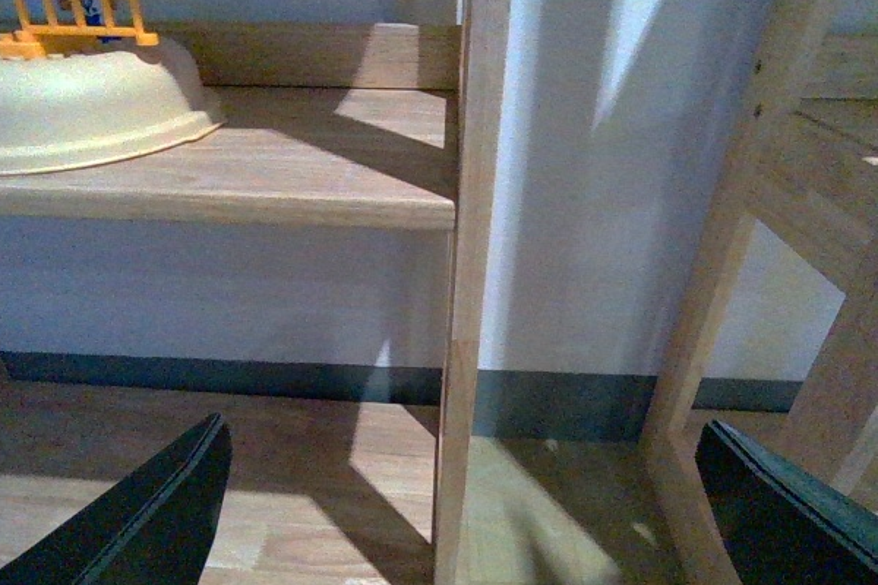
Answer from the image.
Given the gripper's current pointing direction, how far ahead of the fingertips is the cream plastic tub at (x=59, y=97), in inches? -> ~10.4 inches.
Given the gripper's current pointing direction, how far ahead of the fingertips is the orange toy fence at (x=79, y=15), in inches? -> ~13.8 inches.
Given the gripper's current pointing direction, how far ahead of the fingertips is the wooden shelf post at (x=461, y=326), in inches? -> ~8.3 inches.
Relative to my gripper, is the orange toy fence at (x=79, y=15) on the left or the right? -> Left.
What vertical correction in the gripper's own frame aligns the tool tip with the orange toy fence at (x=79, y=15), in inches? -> Up by 2.0 inches.
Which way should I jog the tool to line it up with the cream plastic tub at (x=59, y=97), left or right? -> Left.
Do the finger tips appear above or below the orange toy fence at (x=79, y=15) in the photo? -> Below.
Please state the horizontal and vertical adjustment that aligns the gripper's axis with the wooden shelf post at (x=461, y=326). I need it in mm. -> Right by 22 millimeters / down by 103 millimeters.
